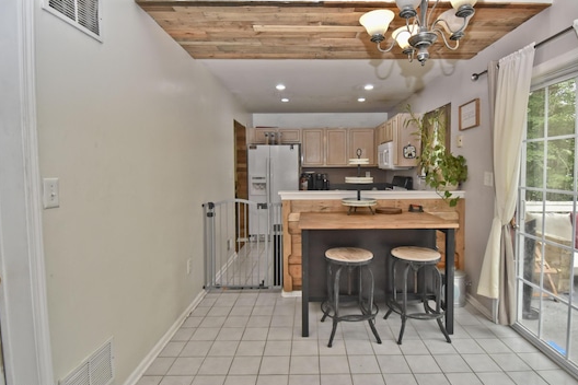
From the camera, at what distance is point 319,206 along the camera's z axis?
2.98m

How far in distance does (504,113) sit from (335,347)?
215 centimetres

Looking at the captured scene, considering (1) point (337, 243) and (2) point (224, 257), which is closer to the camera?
(1) point (337, 243)

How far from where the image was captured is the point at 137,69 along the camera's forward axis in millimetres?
1888

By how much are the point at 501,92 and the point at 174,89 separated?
259cm

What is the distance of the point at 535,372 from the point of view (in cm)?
179

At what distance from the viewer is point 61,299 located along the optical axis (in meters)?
1.38

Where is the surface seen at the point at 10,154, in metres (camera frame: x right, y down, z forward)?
(-1.06, -0.15, 1.18)

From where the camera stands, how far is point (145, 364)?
2.02 metres

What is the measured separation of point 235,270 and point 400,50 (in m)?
3.24

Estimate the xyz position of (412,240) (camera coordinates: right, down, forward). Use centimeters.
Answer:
(115, 44, 259)

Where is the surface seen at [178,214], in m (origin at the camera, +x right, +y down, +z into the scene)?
(-0.93, 0.18, 2.54)

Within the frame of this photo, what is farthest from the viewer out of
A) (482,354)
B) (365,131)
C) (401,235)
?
(365,131)

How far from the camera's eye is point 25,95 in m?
1.18

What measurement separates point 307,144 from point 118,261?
13.8 ft

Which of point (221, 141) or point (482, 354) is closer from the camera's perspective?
point (482, 354)

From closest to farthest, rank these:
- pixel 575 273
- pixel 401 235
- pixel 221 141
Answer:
pixel 575 273, pixel 401 235, pixel 221 141

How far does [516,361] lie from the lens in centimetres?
190

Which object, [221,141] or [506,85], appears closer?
[506,85]

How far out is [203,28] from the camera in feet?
7.17

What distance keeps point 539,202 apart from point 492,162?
0.48 m

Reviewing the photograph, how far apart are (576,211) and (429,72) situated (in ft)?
6.94

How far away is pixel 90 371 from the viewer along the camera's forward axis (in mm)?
1558
